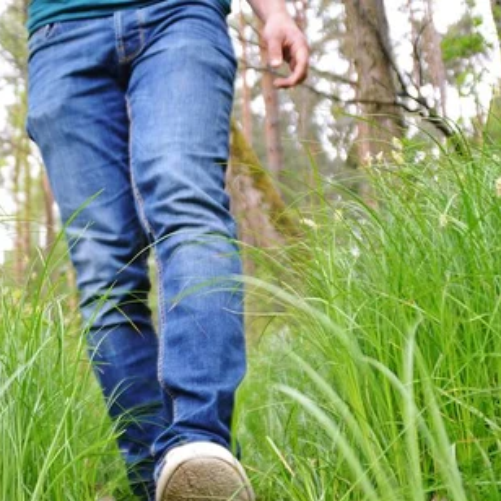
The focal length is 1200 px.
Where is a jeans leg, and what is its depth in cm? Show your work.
Pixel: (100, 223)
Endpoints: (64, 25), (148, 500)
Apparent size = sqrt((148 - 64)^2 + (500 - 25)^2) = 482 px
Actual size ≈ 95.0 cm
Distance from the camera = focal length * actual size / apparent size = 1200 * 95.0 / 482 = 236.5 cm
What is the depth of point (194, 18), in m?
2.292
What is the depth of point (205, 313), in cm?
210.5
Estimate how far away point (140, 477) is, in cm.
233.8
